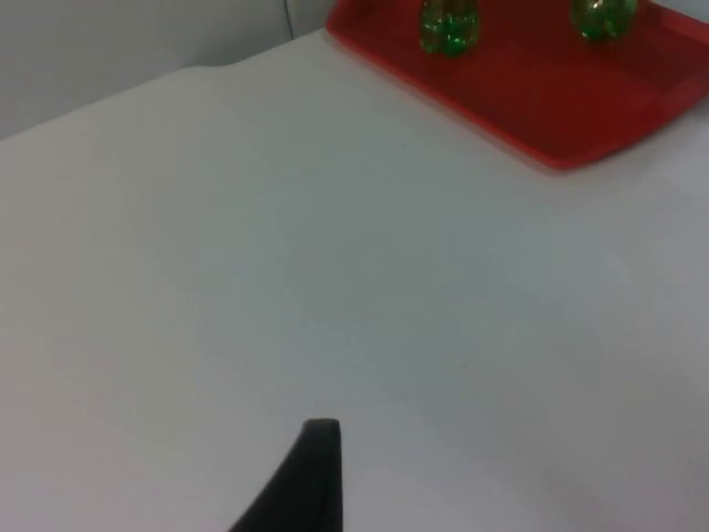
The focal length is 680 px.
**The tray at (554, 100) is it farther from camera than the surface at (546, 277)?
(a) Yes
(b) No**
a

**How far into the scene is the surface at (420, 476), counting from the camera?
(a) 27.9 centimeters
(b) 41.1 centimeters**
b

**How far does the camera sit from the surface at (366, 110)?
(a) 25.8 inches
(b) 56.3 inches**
a

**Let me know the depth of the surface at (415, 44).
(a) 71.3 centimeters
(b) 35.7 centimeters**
a

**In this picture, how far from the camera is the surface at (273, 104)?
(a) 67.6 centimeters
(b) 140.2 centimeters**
a

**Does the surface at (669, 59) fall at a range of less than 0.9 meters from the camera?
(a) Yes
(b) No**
a

